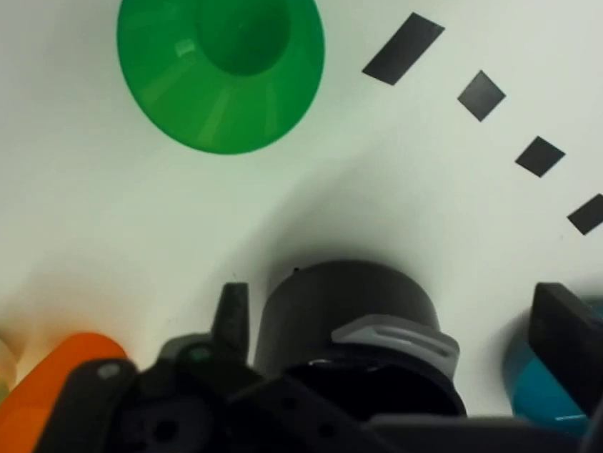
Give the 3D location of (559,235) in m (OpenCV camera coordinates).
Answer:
(0.151, 0.005, 0.313)

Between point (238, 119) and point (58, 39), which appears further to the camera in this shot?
point (58, 39)

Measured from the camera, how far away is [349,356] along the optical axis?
0.789ft

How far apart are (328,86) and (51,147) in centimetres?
15.7

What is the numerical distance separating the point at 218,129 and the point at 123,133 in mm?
106

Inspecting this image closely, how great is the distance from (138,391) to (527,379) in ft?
0.988

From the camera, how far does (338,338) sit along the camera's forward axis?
0.804 ft

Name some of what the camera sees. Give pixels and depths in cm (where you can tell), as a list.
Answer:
- black pot [341,296]: 27.4 cm
- green cup [221,95]

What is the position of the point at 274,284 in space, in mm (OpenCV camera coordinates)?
(-17, 37, 333)

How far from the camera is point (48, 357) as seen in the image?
33.2cm

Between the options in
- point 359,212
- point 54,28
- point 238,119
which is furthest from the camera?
point 359,212

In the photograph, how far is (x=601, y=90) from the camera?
0.272 meters

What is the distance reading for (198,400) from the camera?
0.105 meters

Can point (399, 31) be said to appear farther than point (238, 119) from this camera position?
Yes

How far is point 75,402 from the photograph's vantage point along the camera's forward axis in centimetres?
9.7

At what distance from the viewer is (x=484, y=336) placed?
1.147ft

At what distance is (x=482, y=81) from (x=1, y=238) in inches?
11.55

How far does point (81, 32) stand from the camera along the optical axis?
260 millimetres
